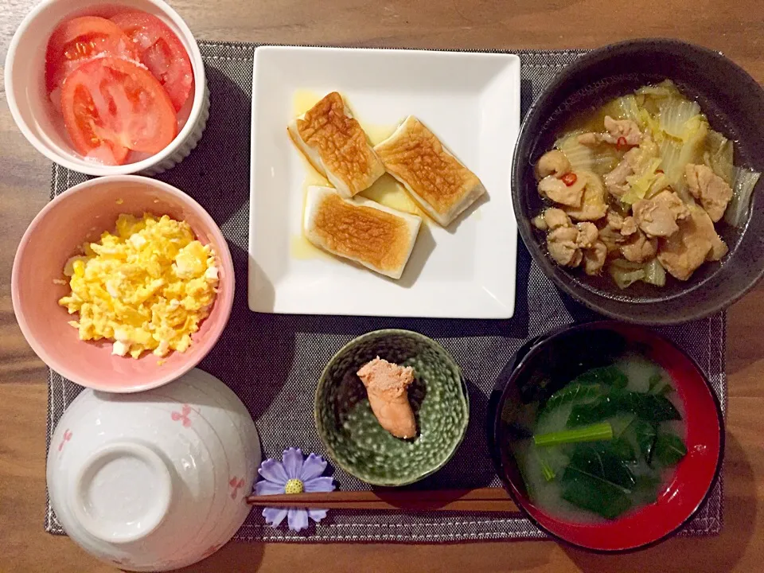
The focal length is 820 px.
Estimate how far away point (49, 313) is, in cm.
44.8
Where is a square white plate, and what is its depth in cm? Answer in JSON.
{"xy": [384, 101], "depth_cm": 48.8}
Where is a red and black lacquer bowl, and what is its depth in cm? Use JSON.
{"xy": [586, 356], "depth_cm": 45.6}
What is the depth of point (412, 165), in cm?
47.5
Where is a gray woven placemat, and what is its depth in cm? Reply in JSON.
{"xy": [308, 343], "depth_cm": 48.3}
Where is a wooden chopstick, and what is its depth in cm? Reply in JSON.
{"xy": [397, 500], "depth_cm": 47.1}
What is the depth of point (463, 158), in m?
0.49
